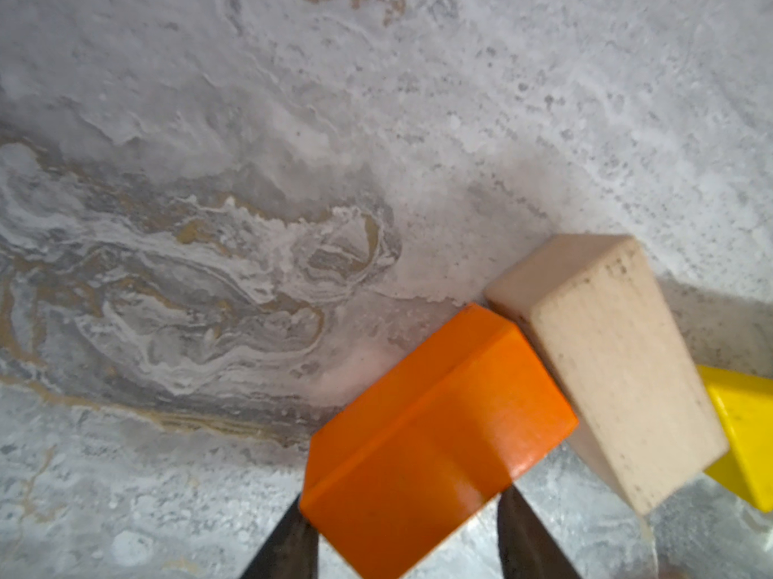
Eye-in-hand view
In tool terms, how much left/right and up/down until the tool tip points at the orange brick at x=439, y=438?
Jog 0.006 m to the right and 0.029 m up.
